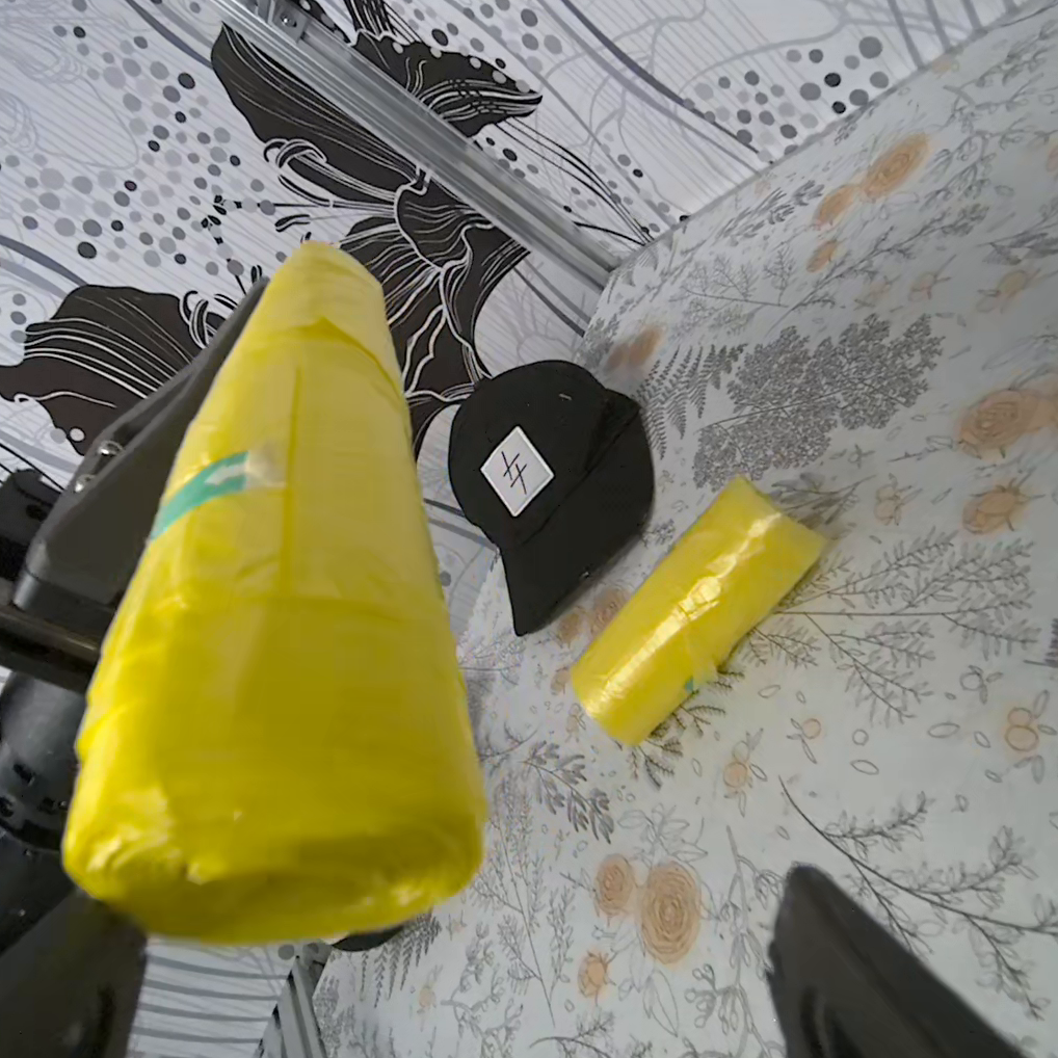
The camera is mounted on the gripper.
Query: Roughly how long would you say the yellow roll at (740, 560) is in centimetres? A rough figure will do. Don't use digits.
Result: thirteen centimetres
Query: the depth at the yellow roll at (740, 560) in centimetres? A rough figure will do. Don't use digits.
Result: thirty-two centimetres
